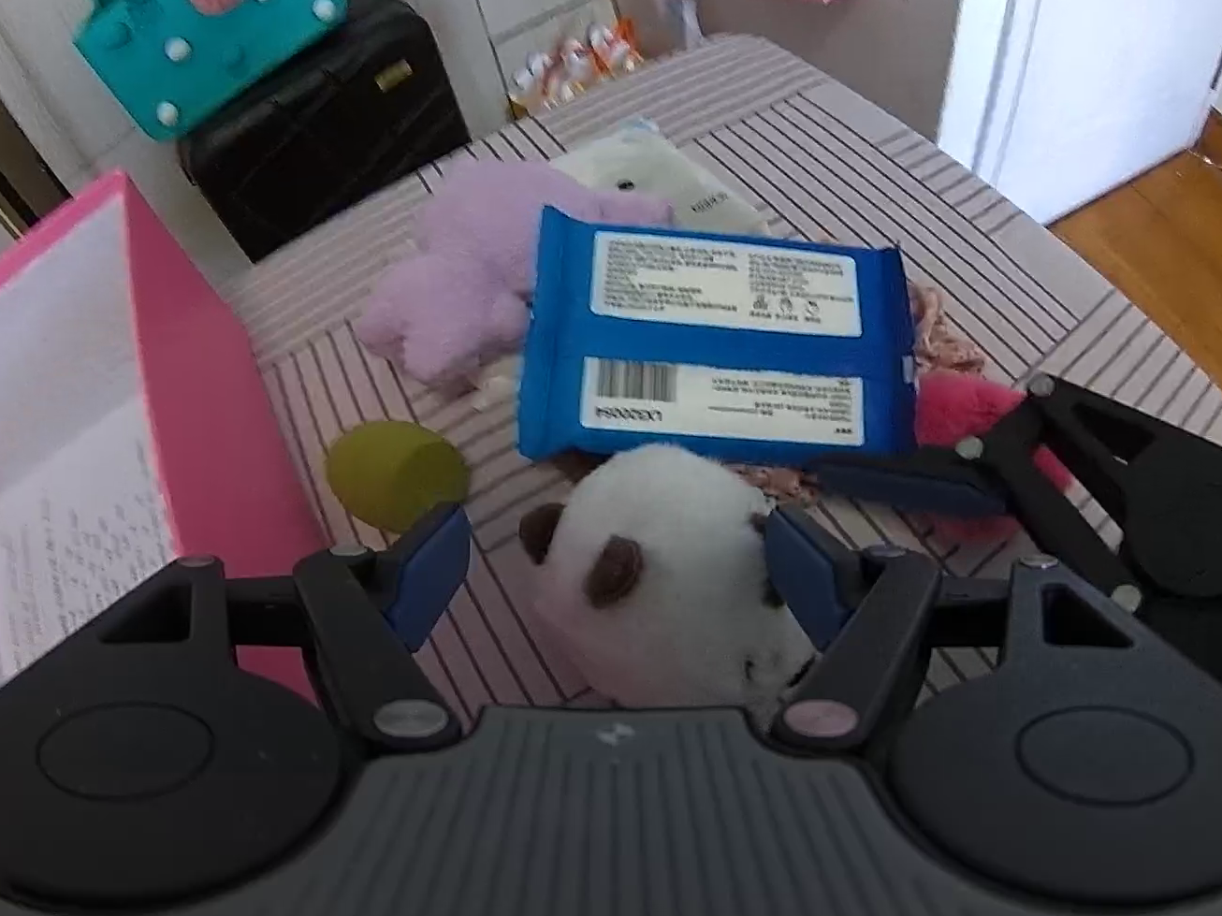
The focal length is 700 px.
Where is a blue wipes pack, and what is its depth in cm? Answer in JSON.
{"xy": [720, 340], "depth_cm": 21.6}
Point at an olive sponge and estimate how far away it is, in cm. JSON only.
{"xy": [393, 471], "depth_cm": 21.7}
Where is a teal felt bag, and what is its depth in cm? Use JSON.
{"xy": [214, 21], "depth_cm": 63.0}
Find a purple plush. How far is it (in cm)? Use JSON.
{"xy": [468, 265], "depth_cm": 24.1}
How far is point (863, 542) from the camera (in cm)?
21.4
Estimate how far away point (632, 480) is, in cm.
15.3
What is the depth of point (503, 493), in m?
0.25
